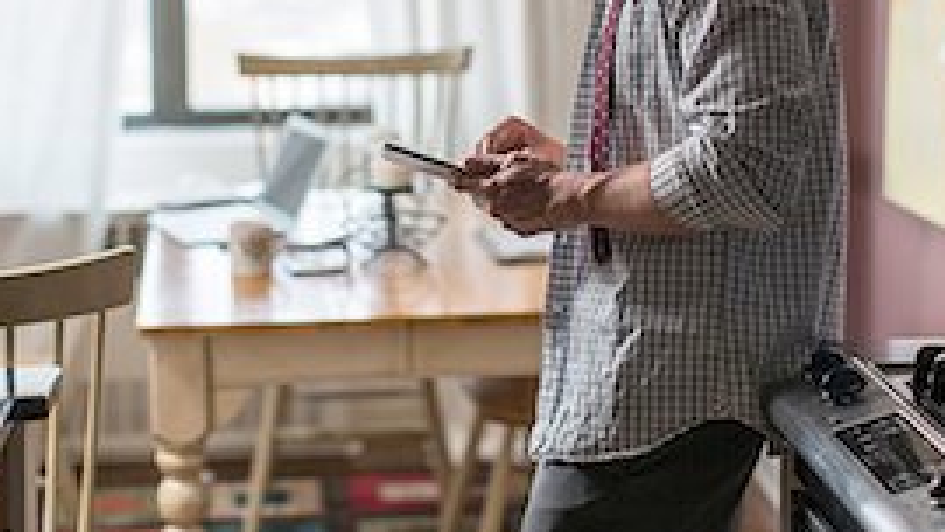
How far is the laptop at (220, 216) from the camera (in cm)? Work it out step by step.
Edge pixels: (172, 240), (330, 129)
Real size ≈ 35.2 cm
Size in the image = √((330 - 172)² + (240 - 129)²) = 193 px
Focal length ≈ 2250 px
Depth = focal length · real size / size in the image = 2250 · 35.2 / 193 = 410.4 cm
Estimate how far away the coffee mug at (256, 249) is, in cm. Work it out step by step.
Edge pixels: (253, 220), (253, 280)
Real size ≈ 9.9 cm
Size in the image = 280 - 220 = 60 px
Depth = focal length · real size / size in the image = 2250 · 9.9 / 60 = 371.2 cm
